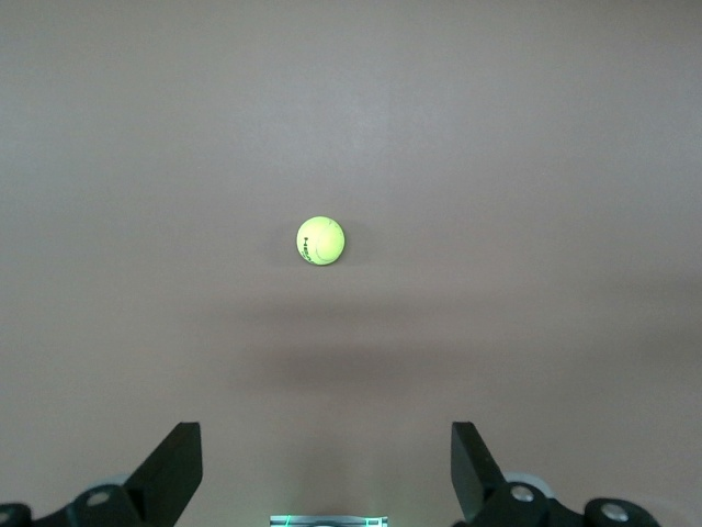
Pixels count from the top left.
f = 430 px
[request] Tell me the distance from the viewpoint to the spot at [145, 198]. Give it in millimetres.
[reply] about 611 mm
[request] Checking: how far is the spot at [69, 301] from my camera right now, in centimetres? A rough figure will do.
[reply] about 64 cm
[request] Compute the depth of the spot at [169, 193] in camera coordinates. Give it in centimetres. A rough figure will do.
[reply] about 61 cm
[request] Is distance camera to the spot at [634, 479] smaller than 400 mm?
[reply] no
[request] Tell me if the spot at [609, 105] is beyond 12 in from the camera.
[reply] yes
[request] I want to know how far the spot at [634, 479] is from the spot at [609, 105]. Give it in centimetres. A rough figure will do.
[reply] about 59 cm
